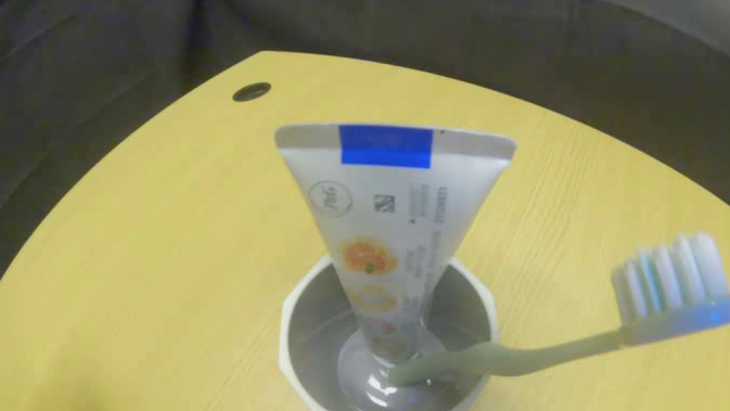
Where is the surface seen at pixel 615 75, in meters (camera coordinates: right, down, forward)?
(0.292, -0.206, 0.322)

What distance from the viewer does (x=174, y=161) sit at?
41.7 cm

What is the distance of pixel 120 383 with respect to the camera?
217 millimetres

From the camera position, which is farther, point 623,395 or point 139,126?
point 139,126

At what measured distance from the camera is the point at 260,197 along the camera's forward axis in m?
0.347

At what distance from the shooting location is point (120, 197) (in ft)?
1.256

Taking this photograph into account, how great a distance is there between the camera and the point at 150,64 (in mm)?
637

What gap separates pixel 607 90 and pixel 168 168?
0.563 m

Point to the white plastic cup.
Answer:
[366,393]

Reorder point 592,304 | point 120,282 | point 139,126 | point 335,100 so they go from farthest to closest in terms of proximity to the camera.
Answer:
point 139,126 → point 335,100 → point 120,282 → point 592,304

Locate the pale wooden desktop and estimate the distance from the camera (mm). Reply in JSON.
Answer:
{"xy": [129, 316], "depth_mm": 264}

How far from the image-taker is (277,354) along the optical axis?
233 millimetres

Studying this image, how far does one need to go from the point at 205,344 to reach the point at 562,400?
0.285 m

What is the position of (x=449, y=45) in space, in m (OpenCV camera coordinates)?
(0.114, -0.275, 0.455)

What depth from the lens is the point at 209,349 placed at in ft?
0.782

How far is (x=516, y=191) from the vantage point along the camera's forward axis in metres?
0.331

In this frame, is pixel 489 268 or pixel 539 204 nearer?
pixel 489 268

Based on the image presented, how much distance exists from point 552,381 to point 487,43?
0.460 meters

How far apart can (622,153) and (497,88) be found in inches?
7.88
